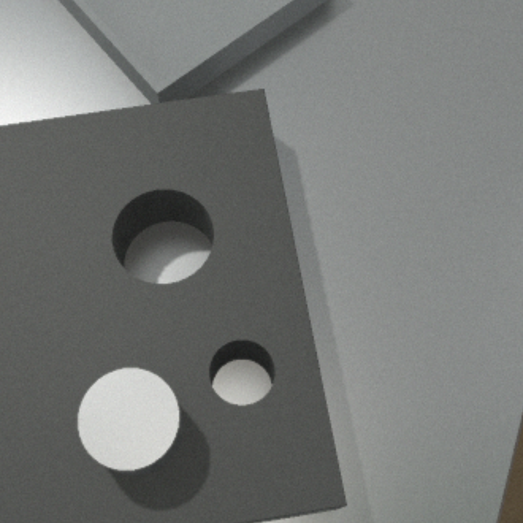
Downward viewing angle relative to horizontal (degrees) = 70°
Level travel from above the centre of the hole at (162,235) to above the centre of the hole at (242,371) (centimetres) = 7.5 centimeters
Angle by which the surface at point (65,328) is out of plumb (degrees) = 90°
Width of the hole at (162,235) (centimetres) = 4.8 centimeters
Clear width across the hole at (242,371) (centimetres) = 2.9 centimeters
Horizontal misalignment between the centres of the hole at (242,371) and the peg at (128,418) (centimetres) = 5.2 centimeters
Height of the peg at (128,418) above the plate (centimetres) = 2.6 centimeters
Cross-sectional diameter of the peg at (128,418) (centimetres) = 4.0 centimeters
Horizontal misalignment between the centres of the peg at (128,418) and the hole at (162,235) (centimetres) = 9.0 centimeters
